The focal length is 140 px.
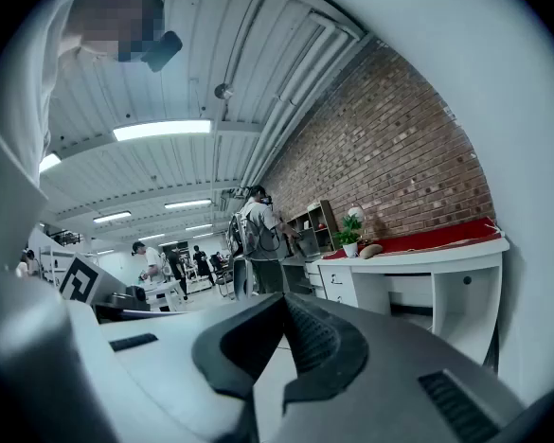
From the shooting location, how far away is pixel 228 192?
4119mm

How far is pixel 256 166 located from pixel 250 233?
6.039 ft

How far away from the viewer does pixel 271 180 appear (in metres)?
2.93

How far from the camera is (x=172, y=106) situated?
1311 mm

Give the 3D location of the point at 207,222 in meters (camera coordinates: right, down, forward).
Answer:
(-2.210, 0.047, 4.340)

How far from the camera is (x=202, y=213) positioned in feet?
14.07

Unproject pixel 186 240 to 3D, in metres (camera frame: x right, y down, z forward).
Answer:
(-3.079, 0.657, 4.393)

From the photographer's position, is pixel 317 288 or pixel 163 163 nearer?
pixel 317 288

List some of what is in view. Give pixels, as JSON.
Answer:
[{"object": "desk", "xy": [424, 258]}]

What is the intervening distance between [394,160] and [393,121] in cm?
33.1

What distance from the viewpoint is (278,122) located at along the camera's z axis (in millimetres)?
1745

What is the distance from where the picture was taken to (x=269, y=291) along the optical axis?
1363mm

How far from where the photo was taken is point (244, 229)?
4.626 feet

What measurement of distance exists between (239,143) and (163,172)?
1.75 meters

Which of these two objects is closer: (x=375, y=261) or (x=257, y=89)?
(x=375, y=261)

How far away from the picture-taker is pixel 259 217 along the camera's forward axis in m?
1.40

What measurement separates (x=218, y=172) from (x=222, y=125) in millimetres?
1563

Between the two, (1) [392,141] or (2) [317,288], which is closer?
(1) [392,141]
